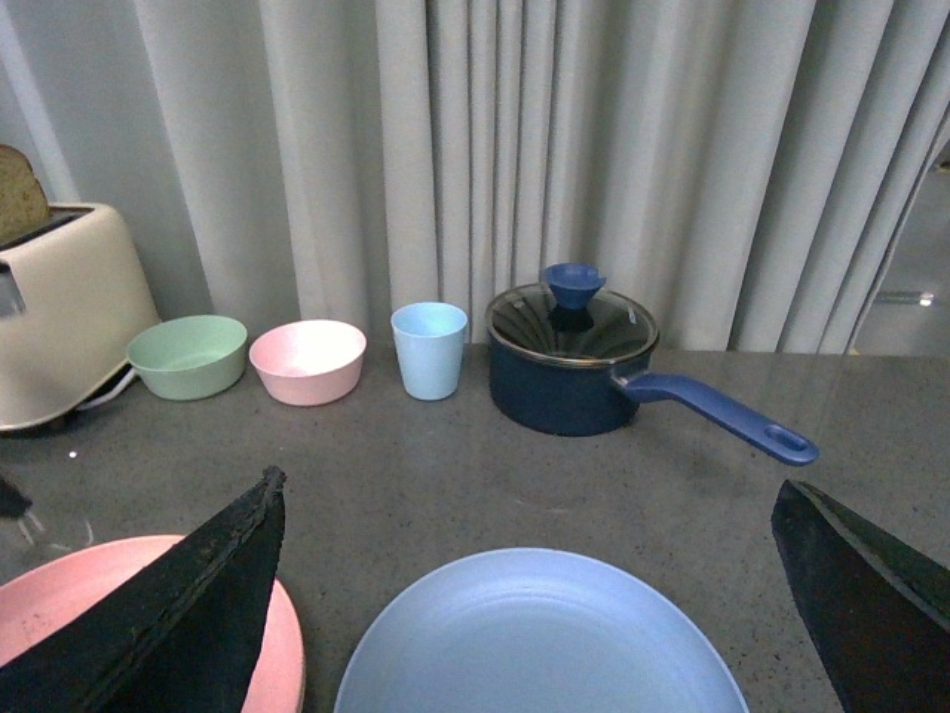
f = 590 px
* **sideways and up-down gripper shift to the pink plate at 51,594:** left 27.6 centimetres, down 24.1 centimetres
* **depth at the pink plate at 51,594:** 36.9 centimetres
